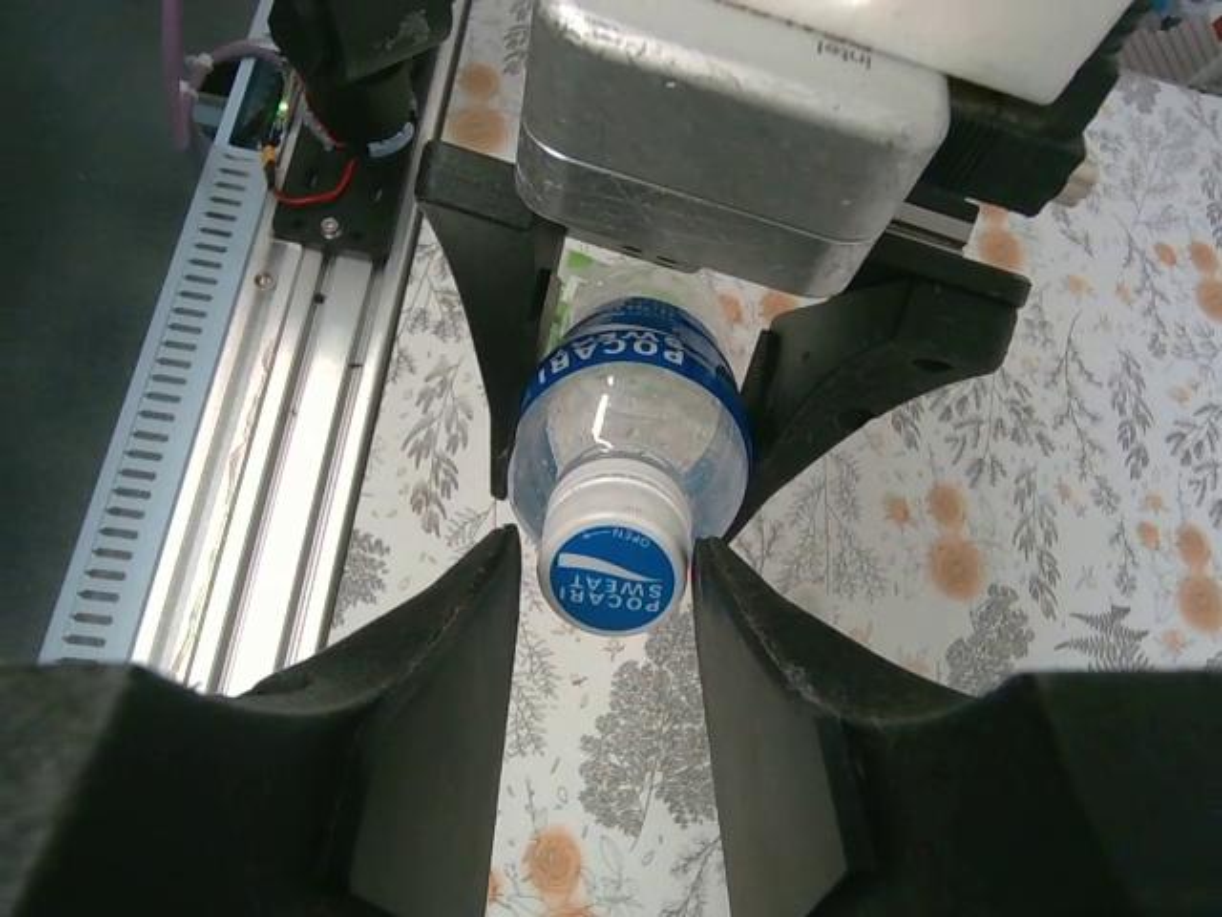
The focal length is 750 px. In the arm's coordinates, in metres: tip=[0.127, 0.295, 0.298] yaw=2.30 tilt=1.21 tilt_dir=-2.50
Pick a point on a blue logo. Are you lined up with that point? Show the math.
Blue logo: at (613, 574)
Going straight down, the gripper lands at: (605, 552)
Error right in the picture ≈ 0.001 m
Error up in the picture ≈ -0.005 m
Picture right, in the arm's axes = (cos(yaw), sin(yaw)) = (cos(2.30), sin(2.30)) = (-0.666, 0.746)
Picture up, in the arm's axes = (-sin(yaw), cos(yaw)) = (-0.746, -0.666)
Move = error right * picture right + error up * picture up = 0.001 * (-0.666, 0.746) + (-0.005) * (-0.746, -0.666) = (0.003, 0.004) m
New position = tip + move = (0.127, 0.295) + (0.003, 0.004) = (0.130, 0.299) m
Distance to move = sqrt(0.003^2 + 0.004^2) = 0.005 m
Lined up (within 0.02 m)? 0.005 < 0.02, so yes
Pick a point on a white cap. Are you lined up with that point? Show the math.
White cap: at (617, 526)
Going straight down, the gripper lands at: (605, 552)
Error right in the picture ≈ 0.000 m
Error up in the picture ≈ 0.003 m
Picture right, in the arm's axes = (cos(yaw), sin(yaw)) = (cos(2.30), sin(2.30)) = (-0.666, 0.746)
Picture up, in the arm's axes = (-sin(yaw), cos(yaw)) = (-0.746, -0.666)
Move = error right * picture right + error up * picture up = 0.000 * (-0.666, 0.746) + 0.003 * (-0.746, -0.666) = (-0.002, -0.002) m
New position = tip + move = (0.127, 0.295) + (-0.002, -0.002) = (0.125, 0.293) m
Distance to move = sqrt((-0.002)^2 + (-0.002)^2) = 0.003 m
Lined up (within 0.02 m)? 0.003 < 0.02, so yes
